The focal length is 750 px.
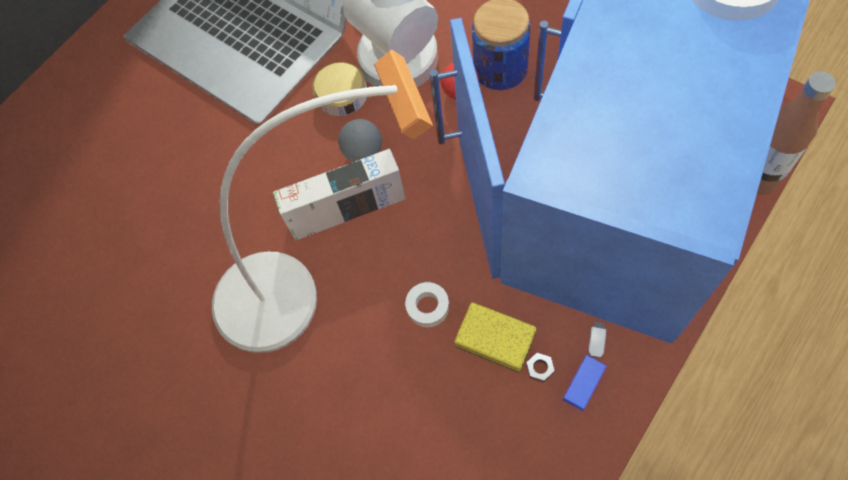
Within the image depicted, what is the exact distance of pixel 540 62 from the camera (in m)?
1.02

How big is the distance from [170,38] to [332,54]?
0.934ft

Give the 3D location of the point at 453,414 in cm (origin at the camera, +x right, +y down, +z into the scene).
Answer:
(3.9, 23.1, 98.7)

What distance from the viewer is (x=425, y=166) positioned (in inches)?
45.10

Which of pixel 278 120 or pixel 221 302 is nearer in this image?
pixel 278 120

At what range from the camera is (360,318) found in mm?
1053

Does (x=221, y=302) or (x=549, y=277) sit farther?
(x=221, y=302)

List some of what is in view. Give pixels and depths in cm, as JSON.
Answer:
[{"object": "bottle", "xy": [794, 130], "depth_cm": 94.0}, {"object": "jar", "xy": [501, 44], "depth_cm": 108.7}]

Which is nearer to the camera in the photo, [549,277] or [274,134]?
[549,277]

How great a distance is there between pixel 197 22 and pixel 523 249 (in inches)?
29.12

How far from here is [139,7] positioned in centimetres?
132.8

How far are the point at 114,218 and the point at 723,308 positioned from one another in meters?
1.45

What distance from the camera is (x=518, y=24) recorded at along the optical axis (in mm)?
1090

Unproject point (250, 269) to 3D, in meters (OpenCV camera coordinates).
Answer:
(-0.251, 0.043, 1.079)

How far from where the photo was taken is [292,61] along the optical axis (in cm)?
123.4

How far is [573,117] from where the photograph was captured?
2.736ft

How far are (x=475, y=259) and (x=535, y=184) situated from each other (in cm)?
28.9

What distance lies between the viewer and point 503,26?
42.93 inches
